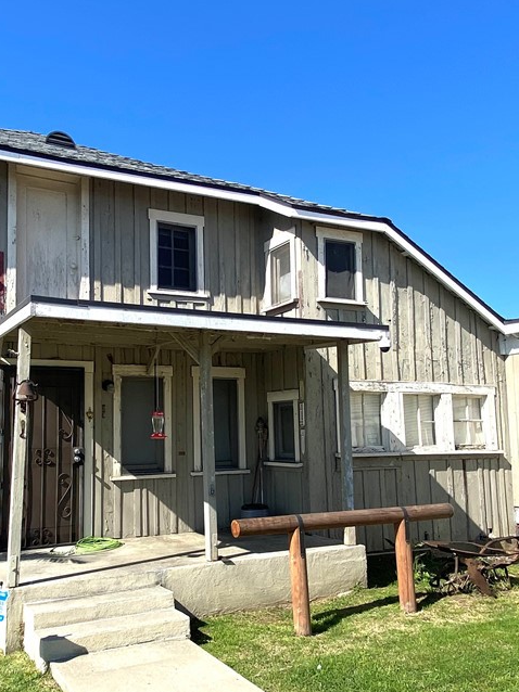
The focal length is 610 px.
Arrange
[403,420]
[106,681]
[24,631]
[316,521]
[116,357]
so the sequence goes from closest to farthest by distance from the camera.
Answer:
[106,681] → [24,631] → [316,521] → [116,357] → [403,420]

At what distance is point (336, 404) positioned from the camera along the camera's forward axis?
9.39 m

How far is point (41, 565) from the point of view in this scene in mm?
6471

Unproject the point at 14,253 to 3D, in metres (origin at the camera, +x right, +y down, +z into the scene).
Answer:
(-3.14, -1.20, 7.64)

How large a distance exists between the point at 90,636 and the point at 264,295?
5881 mm

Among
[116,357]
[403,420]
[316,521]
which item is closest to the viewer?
[316,521]

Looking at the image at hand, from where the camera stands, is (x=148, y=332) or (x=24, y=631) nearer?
(x=24, y=631)

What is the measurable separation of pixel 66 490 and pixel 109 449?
78 cm

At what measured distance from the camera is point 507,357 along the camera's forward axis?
11.4 m

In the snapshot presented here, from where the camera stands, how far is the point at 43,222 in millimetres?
8025

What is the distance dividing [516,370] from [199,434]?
19.4ft

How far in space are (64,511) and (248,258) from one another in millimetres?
4687

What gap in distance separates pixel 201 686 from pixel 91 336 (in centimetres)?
441

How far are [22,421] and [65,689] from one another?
2.68 metres

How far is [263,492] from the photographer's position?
31.5 feet

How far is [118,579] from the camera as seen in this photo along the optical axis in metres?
6.07

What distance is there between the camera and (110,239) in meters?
8.37

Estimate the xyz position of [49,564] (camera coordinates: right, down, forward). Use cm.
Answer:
(-235, 244, 652)

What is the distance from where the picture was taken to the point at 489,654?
5.52 m

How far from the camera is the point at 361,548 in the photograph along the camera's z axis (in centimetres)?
791

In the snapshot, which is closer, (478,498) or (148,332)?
(148,332)

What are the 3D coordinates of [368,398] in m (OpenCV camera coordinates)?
(1.72, 0.85, 9.96)
